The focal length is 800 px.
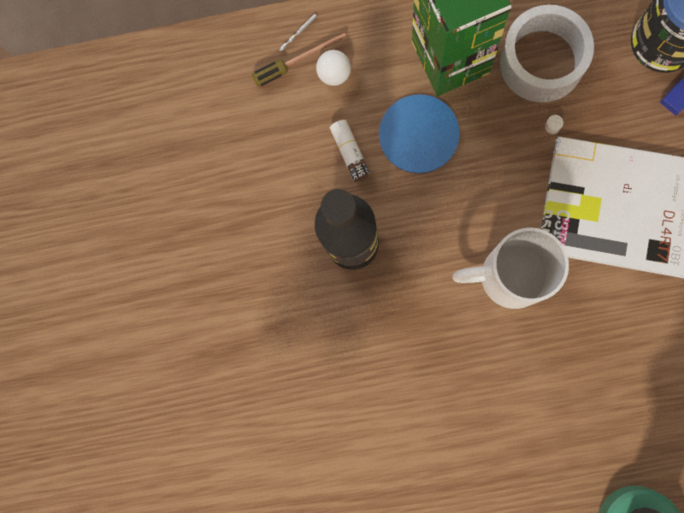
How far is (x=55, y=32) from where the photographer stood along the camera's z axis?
5.480ft

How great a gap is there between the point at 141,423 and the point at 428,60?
521 mm

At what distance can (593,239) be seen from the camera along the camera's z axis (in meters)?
0.885

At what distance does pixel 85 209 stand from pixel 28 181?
0.261ft

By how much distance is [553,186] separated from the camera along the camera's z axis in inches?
35.27

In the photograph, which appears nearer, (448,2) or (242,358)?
(448,2)

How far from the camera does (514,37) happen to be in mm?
884

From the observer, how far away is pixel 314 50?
93.6 cm

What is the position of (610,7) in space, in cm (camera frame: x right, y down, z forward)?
(31.3, -29.0, 93.1)

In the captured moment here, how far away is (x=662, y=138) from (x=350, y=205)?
0.429m

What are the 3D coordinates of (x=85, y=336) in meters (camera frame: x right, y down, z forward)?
(-0.296, 0.092, 0.924)

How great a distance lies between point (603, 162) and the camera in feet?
2.938

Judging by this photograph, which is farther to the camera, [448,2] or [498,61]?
[498,61]

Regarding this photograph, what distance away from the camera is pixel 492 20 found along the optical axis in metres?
0.764

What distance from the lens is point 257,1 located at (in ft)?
5.556

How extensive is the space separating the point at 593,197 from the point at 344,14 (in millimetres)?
361

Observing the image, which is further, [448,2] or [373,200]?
[373,200]

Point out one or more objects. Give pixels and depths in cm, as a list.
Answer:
- box (457, 38): 77.5 cm
- cap (554, 124): 90.3 cm
- bottle (347, 229): 72.5 cm
- coaster (419, 133): 92.3 cm
